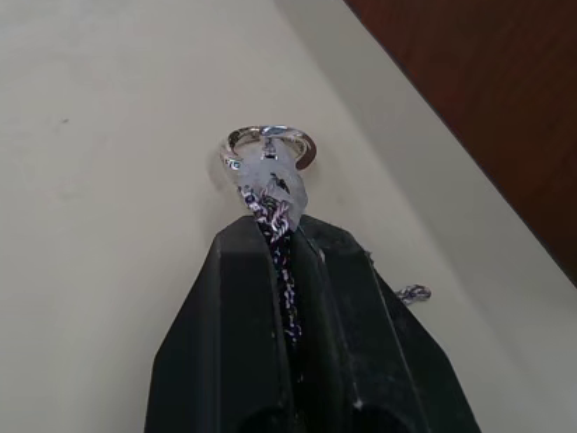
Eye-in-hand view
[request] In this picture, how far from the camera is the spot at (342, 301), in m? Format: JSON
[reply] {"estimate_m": 0.072}
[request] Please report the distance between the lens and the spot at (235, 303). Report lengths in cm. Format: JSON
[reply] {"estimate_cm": 6.8}
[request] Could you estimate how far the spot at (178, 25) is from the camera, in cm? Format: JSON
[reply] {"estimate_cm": 14.8}
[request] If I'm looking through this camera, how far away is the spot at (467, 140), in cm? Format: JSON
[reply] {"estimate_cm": 13.2}
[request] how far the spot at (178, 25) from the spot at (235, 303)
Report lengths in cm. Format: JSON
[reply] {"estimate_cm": 10.4}
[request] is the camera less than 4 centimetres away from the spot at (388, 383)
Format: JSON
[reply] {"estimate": false}
